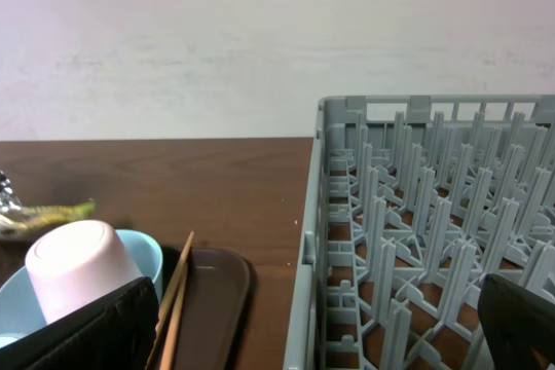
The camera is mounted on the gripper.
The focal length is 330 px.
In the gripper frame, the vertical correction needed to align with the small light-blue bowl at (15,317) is 12.9 centimetres down.
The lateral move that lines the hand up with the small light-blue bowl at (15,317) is 22.8 centimetres to the left.
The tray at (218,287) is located 24.4 centimetres from the end effector's fingertips.
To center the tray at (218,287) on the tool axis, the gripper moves 8.8 centimetres to the left and 14.8 centimetres down.
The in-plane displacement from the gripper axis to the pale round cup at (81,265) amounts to 15.8 centimetres to the left and 7.4 centimetres down.
